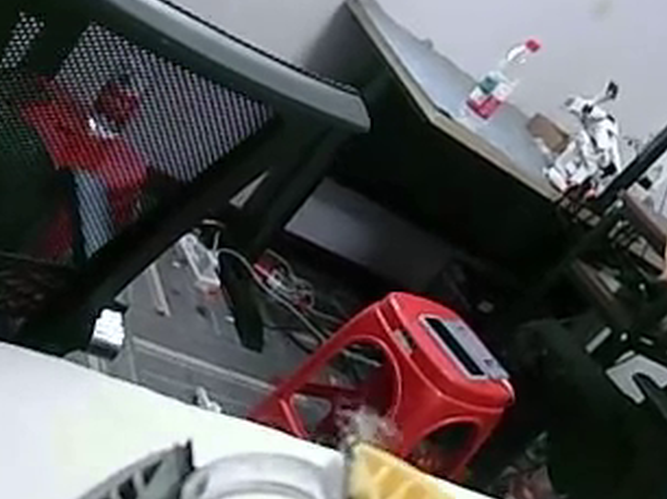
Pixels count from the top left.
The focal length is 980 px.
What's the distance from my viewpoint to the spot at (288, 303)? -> Approximately 2.502 m.
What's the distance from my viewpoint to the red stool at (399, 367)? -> Approximately 1.806 m.
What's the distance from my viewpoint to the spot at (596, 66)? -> Approximately 2.612 m.
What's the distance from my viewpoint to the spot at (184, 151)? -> Approximately 0.676 m.
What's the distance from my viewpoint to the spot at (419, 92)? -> Approximately 2.039 m.
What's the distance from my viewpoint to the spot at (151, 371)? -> Approximately 1.914 m.
